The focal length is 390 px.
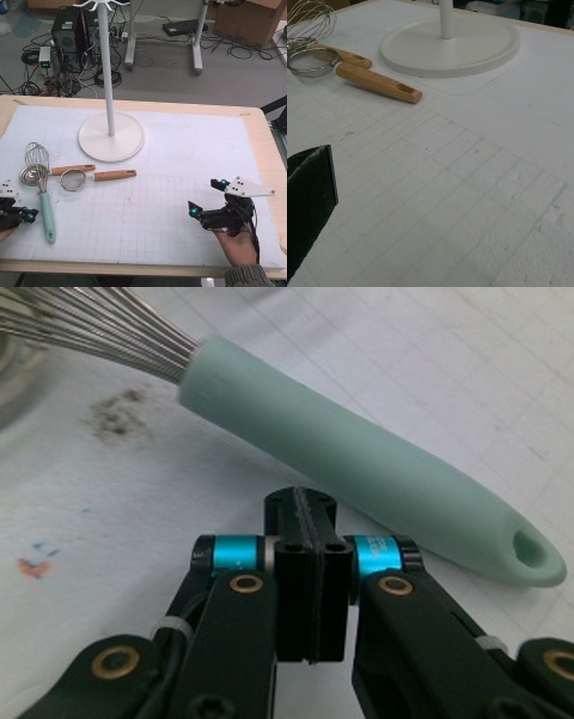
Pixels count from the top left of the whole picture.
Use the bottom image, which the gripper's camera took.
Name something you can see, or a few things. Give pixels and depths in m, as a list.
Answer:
- mint-green handle (363,467): 0.113 m

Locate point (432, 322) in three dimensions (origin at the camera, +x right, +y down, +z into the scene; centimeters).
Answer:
(6.1, -7.6, 16.8)

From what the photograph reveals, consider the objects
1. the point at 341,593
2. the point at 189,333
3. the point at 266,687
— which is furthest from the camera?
the point at 189,333

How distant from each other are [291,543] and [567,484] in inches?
5.07

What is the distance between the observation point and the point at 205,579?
77 millimetres

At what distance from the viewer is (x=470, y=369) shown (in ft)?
0.534

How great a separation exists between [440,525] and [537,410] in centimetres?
8.1

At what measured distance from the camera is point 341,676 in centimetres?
11.4

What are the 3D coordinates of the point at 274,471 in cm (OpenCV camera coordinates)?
(-0.4, -1.1, 13.2)

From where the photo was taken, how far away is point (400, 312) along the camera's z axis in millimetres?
166

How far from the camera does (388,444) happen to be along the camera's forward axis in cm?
11.5

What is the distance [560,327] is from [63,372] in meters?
0.207

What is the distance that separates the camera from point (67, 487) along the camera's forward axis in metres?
0.117

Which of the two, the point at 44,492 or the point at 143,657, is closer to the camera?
the point at 143,657

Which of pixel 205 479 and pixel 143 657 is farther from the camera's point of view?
pixel 205 479

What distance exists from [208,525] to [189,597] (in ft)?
0.165

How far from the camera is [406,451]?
117 millimetres

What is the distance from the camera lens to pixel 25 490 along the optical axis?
11.4cm
